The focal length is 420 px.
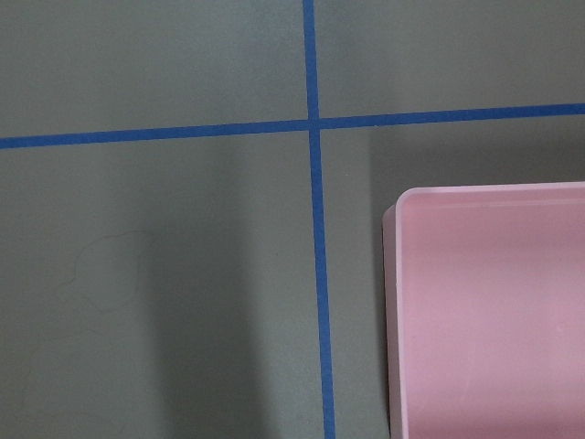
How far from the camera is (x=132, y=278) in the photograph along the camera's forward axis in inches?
15.38

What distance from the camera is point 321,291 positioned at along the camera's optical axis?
385mm

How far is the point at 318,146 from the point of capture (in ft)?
1.268

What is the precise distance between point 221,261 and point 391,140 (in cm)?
19.0

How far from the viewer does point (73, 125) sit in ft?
1.291

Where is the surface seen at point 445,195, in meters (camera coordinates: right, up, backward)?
(0.108, 0.016, -0.301)

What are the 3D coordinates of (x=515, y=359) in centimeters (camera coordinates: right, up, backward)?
(19.8, -12.6, -37.5)

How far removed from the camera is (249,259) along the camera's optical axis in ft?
1.271

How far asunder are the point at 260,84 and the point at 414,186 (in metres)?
0.169

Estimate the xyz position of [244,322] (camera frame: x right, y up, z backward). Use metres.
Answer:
(-0.045, -0.095, -0.387)

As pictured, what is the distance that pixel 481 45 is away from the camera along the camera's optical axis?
1.256 feet

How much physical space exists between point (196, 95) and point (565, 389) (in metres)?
0.424

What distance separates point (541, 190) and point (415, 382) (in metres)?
0.199

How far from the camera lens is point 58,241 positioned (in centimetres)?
39.3

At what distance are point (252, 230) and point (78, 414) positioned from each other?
0.773 feet

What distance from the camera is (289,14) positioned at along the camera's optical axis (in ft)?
1.274

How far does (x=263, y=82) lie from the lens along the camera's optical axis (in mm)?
388

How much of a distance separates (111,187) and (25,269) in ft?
0.367
